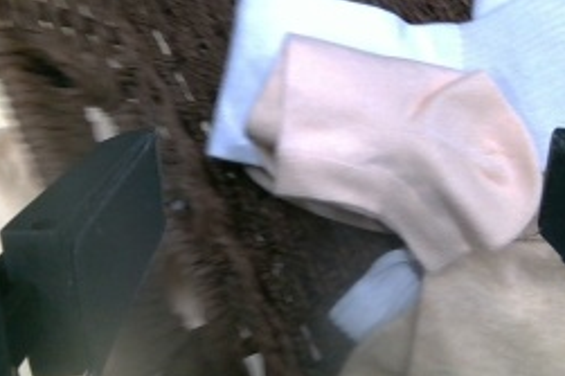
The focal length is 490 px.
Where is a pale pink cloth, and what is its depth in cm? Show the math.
Location: (390, 136)
Endpoints: (367, 216), (439, 68)
Apparent size = √((439 − 367)² + (216 − 68)²) = 165 px
Actual size ≈ 6.0 cm
Depth = focal length × actual size / apparent size = 490 × 6.0 / 165 = 17.8 cm
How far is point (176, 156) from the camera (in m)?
0.173
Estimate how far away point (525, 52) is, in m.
0.188
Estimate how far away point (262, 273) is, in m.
0.209
